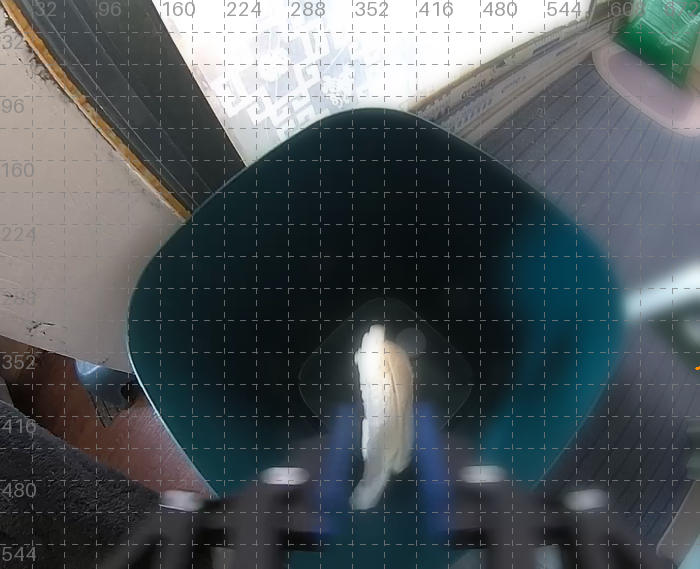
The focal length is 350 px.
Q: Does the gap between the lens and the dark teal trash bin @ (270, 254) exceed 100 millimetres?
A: Yes
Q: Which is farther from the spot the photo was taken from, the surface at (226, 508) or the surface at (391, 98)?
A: The surface at (391, 98)
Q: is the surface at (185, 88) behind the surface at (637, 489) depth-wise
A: No
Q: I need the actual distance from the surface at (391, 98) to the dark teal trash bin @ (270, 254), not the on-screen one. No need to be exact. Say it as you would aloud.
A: Two hundred forty millimetres
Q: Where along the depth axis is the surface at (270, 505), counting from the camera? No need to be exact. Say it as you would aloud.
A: Sixty-two millimetres
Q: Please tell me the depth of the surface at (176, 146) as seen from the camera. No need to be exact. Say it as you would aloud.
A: Two hundred four millimetres
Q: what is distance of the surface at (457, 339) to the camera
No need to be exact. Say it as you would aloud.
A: Three hundred seventy-five millimetres
